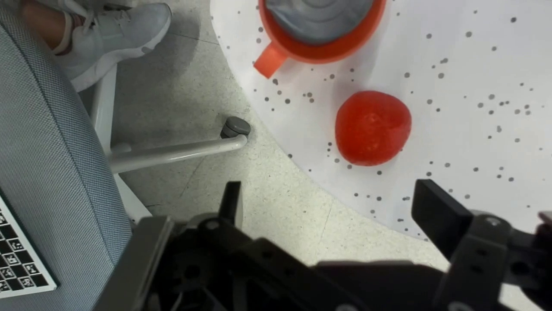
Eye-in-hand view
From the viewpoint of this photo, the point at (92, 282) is 42.2 cm away.
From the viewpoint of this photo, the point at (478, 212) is 21.4 cm away.
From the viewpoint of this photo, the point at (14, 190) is 38.0 cm away.
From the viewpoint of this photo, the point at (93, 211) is 38.2 cm away.
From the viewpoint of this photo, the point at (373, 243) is 88.1 cm away.
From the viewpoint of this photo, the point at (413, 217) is 16.2 cm away.
